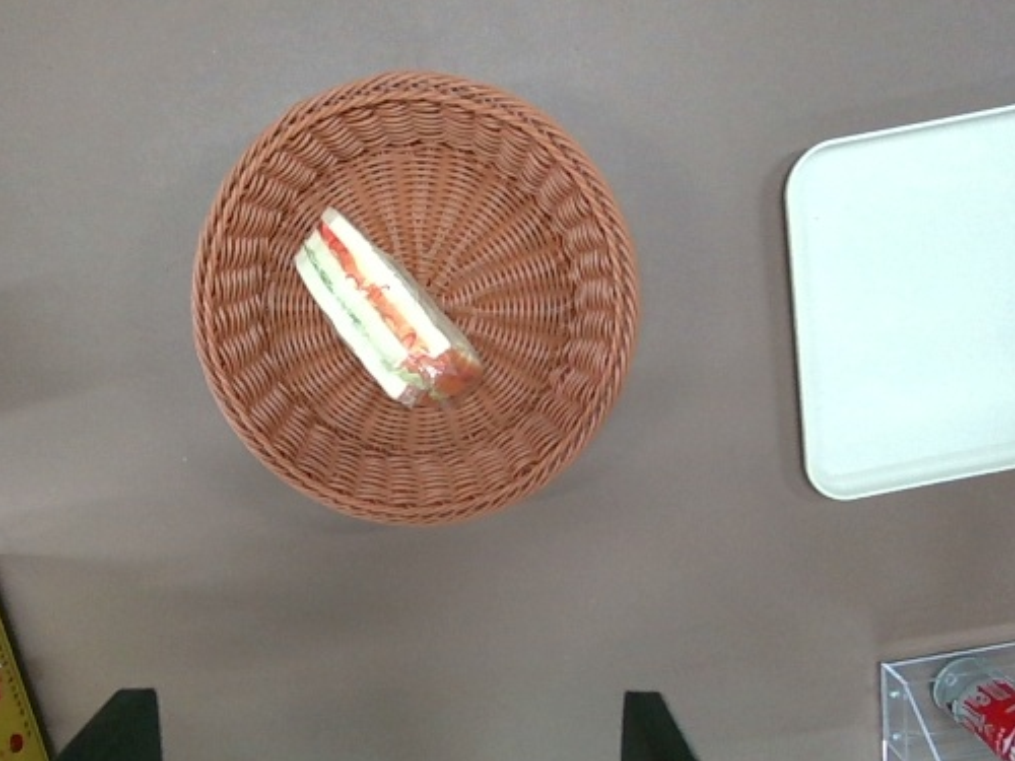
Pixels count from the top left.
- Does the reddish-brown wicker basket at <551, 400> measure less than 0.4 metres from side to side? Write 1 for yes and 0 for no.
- 1
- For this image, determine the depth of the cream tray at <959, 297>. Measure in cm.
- Depth: 57.6 centimetres.
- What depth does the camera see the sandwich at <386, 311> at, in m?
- The camera is 0.471 metres from the sandwich at <386, 311>.
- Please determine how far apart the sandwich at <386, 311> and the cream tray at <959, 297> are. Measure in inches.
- It's about 16.8 inches.
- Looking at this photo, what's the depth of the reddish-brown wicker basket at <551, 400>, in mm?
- It's 565 millimetres away.
